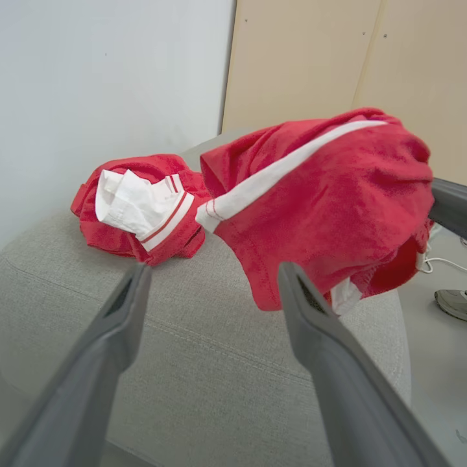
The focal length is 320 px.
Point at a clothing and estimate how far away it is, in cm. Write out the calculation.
Location: (317, 182)
Edge pixels: (214, 233), (431, 193)
Span in pixels = √((431 - 214)² + (233 - 193)²) = 221 px
Actual span ≈ 11.9 cm
Distance = focal length × actual span / span in pixels = 320 × 11.9 / 221 = 17.2 cm
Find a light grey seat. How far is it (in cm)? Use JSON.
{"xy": [216, 406], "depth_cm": 32.2}
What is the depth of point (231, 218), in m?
0.195
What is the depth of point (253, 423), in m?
0.312
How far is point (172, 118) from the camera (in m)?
1.172
